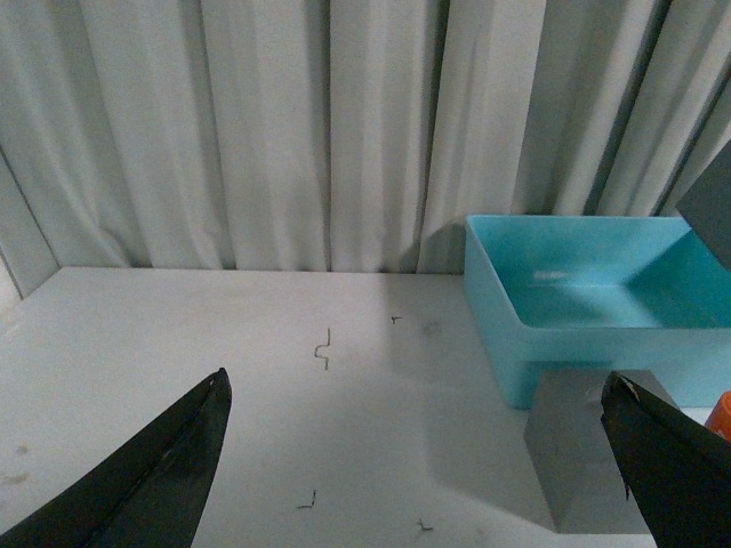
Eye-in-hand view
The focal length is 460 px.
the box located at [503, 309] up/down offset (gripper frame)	6.6 in down
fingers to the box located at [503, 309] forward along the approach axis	11.0 in
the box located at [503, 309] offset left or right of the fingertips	4.7 in to the right
